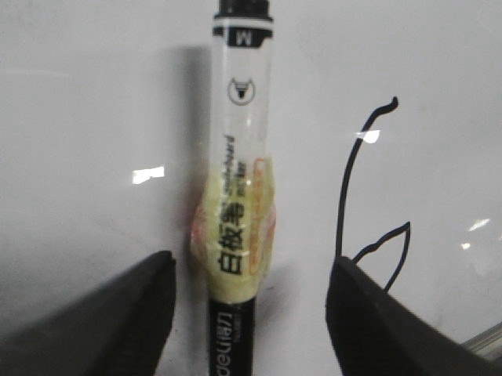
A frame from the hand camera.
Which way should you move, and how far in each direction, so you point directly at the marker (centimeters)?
The move is 0 centimeters left and 2 centimeters up.
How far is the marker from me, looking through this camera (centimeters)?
Roughly 10 centimeters from the viewpoint.
